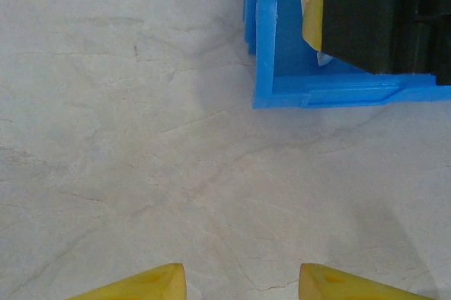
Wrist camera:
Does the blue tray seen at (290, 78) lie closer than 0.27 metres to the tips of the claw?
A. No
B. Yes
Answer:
B
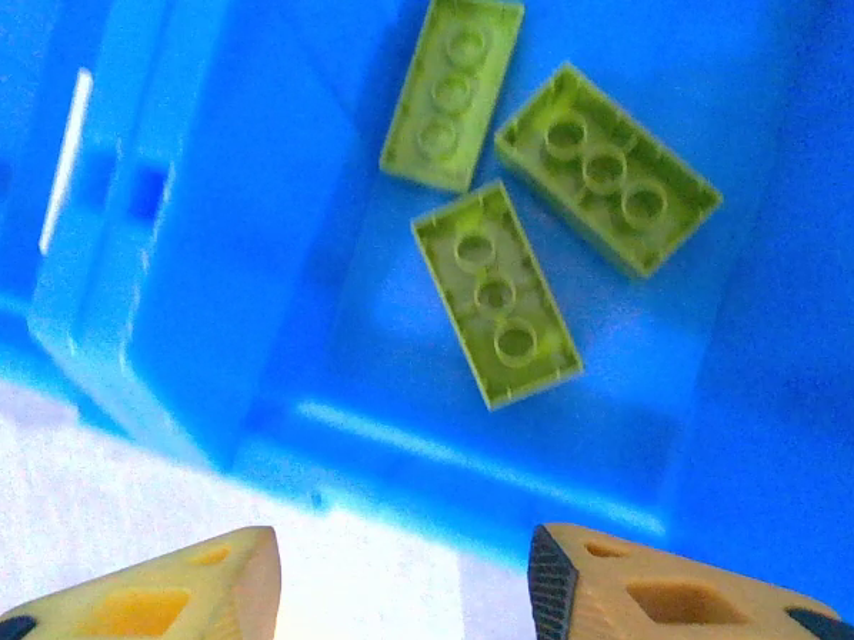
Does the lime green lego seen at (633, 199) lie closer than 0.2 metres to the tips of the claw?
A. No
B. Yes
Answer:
B
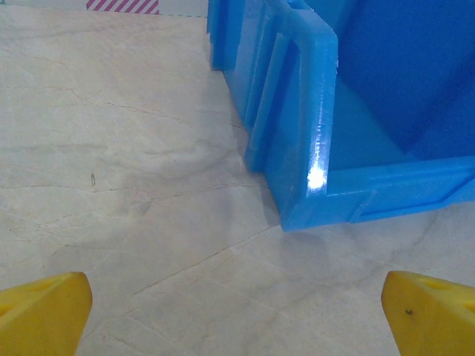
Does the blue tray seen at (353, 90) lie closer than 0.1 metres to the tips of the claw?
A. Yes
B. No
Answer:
B
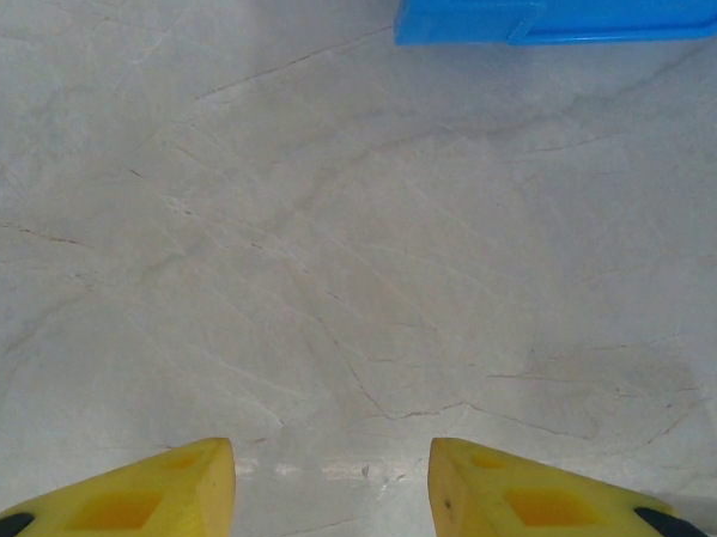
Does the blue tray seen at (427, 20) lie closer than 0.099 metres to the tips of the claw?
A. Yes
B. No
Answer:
B
